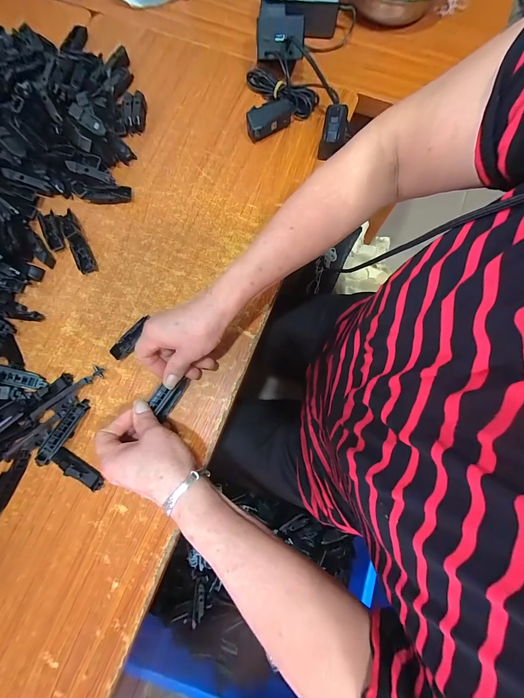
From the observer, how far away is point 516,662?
0.410 feet

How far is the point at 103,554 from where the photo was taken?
0.324 metres

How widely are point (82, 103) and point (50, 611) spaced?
65.1cm

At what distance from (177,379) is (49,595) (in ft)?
0.899

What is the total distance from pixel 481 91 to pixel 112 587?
1.775 feet

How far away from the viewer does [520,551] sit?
0.432ft

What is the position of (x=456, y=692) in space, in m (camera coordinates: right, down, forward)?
(0.100, 0.178, 0.146)

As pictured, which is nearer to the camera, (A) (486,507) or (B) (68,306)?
(A) (486,507)

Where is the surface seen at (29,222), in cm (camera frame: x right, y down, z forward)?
(-33.8, -18.4, 41.3)

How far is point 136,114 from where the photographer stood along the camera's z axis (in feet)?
1.425

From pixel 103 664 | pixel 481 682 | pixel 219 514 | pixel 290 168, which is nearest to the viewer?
pixel 481 682

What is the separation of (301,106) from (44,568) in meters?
0.714

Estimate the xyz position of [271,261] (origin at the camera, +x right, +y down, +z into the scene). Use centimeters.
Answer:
(0.9, -8.8, 28.2)

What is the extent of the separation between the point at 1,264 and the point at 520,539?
0.551 metres

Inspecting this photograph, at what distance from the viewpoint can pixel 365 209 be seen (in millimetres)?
279

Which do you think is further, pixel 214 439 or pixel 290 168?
pixel 290 168

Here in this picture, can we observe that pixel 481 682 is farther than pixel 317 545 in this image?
No

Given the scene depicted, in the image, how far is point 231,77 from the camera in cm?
47.6

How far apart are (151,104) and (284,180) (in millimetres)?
259

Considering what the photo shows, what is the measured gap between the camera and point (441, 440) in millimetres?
184

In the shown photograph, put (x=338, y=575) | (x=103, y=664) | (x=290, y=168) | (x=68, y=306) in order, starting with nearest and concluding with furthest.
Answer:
(x=103, y=664), (x=68, y=306), (x=290, y=168), (x=338, y=575)

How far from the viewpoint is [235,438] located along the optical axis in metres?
0.444

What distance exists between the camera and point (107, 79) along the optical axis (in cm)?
44.9
